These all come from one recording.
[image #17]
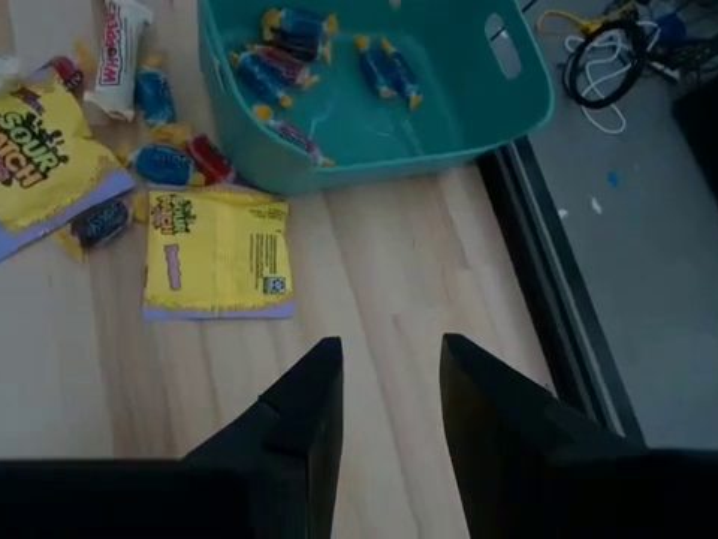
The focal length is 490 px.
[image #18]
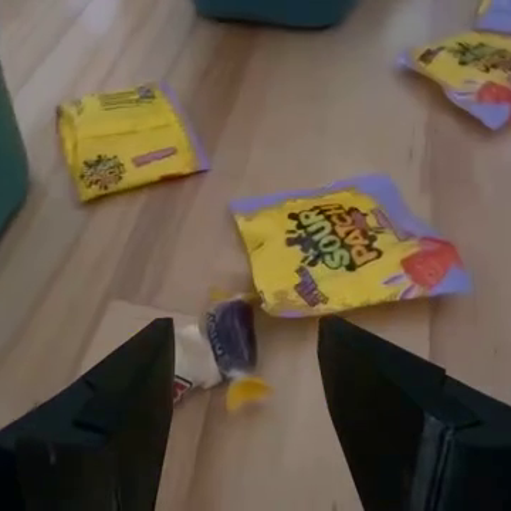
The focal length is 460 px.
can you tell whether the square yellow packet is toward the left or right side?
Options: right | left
left
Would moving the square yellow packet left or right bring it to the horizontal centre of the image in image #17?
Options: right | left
right
